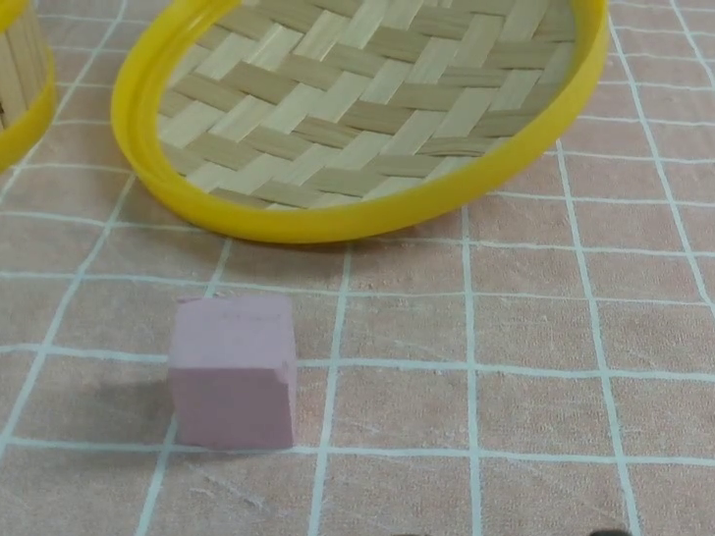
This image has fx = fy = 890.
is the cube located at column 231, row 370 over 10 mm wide Yes.
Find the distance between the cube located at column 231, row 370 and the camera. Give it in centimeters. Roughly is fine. About 25 cm.
